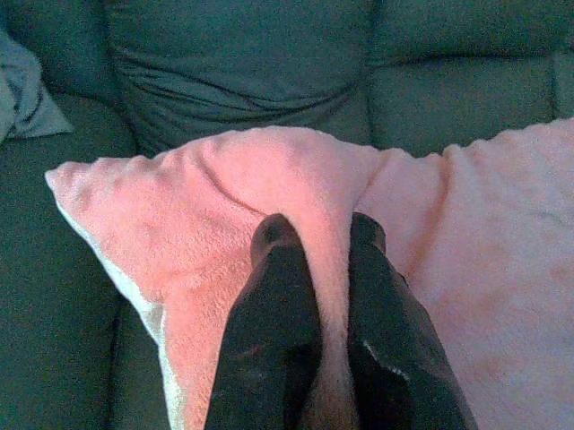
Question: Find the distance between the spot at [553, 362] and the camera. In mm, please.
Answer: About 89 millimetres from the camera.

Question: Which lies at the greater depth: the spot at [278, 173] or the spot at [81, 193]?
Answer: The spot at [81, 193] is further.

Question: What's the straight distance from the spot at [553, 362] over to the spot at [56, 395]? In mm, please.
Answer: Looks like 347 millimetres.

